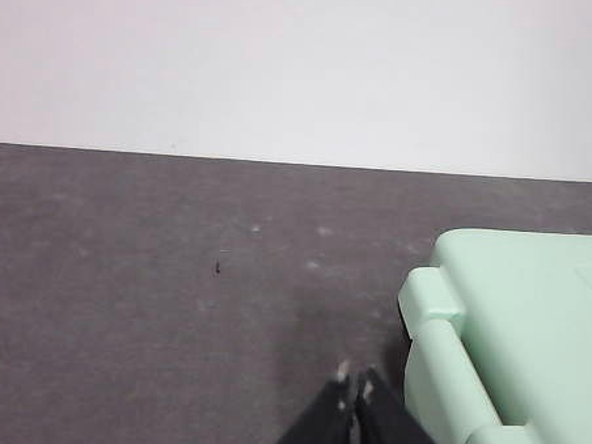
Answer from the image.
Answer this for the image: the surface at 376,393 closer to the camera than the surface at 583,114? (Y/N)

Y.

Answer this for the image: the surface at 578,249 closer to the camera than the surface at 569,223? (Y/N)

Y.

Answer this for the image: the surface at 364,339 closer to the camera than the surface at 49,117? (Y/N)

Y.

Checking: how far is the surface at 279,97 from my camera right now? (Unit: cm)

Roughly 70.3 centimeters.

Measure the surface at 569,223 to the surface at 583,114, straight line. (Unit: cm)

Roughly 18.9 centimeters.

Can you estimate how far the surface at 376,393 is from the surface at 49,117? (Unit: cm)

Roughly 67.5 centimeters.

